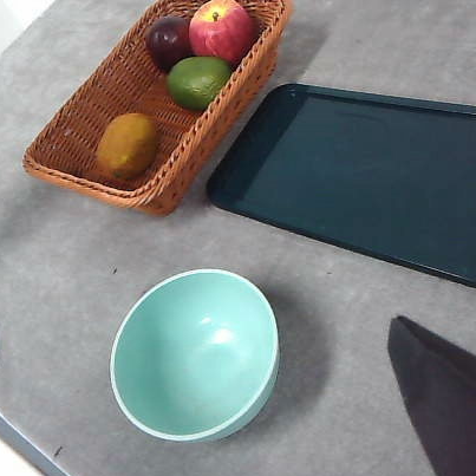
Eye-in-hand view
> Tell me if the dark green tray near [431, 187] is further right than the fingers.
yes
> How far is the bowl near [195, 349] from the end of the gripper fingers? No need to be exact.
about 29 cm
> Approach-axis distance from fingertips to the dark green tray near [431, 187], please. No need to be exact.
about 30 cm
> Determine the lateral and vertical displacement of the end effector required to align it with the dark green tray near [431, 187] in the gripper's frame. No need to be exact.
right 19 cm; down 7 cm
